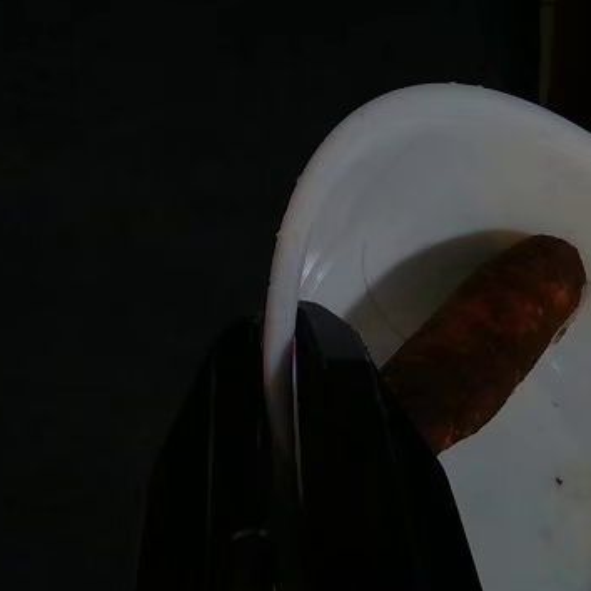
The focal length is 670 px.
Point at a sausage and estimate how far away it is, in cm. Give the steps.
Pixel: (486, 329)
Opposite edges: (450, 295), (528, 373)
Apparent size = √((528 − 450)² + (373 − 295)²) = 110 px
Actual size ≈ 2.2 cm
Depth = focal length × actual size / apparent size = 670 × 2.2 / 110 = 13.4 cm
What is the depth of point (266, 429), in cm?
8.1
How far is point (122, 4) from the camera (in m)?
0.599
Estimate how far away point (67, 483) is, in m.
0.612
